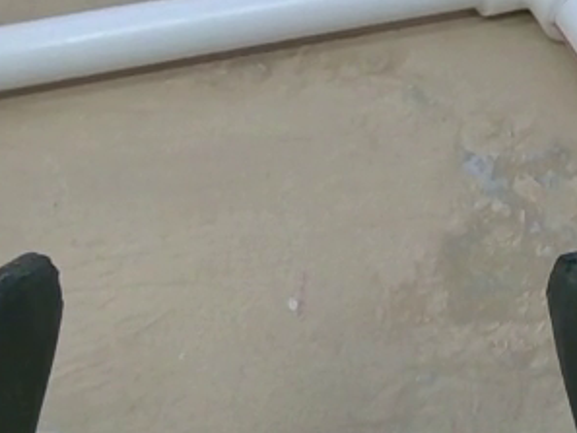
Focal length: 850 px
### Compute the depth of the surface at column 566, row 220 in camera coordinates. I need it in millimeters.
Roughly 295 millimeters.

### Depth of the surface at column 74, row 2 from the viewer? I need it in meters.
It's about 0.382 meters away.

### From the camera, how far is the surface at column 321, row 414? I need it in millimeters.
It's about 255 millimeters away.

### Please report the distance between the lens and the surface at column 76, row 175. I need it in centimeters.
That's 31.7 centimeters.

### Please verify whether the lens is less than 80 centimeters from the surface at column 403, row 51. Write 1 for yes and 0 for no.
1

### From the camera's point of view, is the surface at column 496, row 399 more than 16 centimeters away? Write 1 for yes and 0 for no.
1

